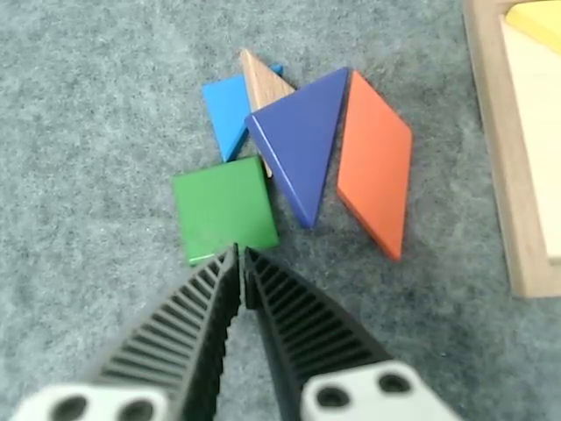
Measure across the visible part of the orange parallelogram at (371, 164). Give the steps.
True span ~ 2.5 cm
Opposite edges: (339, 162), (409, 168)
Apparent span = sqrt((409 - 339)**2 + (168 - 162)**2) = 70 px
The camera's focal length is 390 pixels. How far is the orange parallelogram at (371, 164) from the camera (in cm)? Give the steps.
Distance from the camera = focal length * true span / apparent span = 390 * 2.5 / 70 = 13.9 cm
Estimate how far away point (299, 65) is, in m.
0.167
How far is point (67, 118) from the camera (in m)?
0.173
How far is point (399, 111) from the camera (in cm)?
15.8
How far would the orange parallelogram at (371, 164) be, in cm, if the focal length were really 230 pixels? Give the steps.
Distance from the camera = focal length * true span / apparent span = 230 * 2.5 / 70 = 8.2 cm
